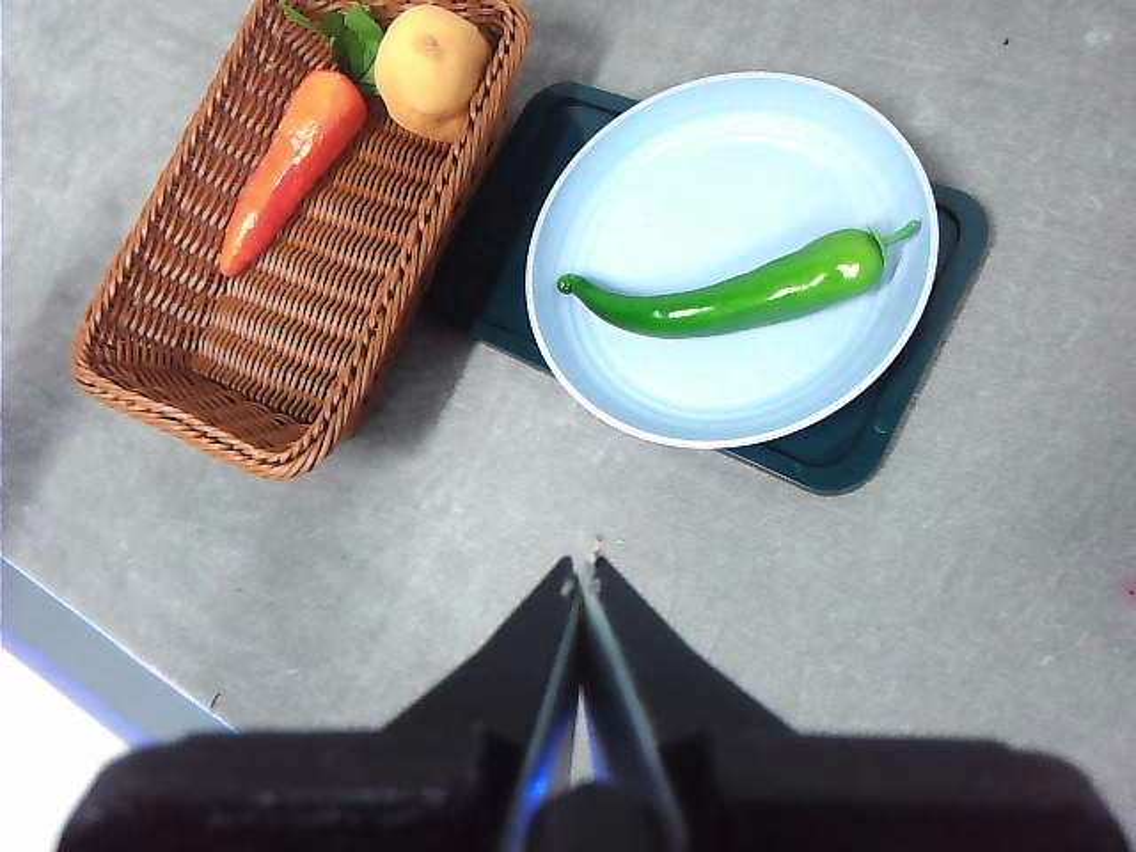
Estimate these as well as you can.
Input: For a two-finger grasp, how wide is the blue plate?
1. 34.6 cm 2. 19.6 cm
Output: 2
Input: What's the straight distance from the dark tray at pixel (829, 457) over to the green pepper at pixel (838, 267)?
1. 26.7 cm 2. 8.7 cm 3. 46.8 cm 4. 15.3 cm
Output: 2
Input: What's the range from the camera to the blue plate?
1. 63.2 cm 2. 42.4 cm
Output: 2
